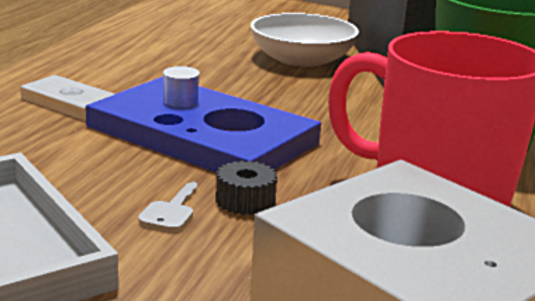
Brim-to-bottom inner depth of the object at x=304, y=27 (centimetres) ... 2.4 centimeters
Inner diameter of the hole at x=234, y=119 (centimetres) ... 3.8 centimeters
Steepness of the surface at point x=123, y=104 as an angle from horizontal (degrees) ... 0°
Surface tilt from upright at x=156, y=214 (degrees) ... 89°
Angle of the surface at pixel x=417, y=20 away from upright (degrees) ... 0°
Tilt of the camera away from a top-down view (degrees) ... 66°
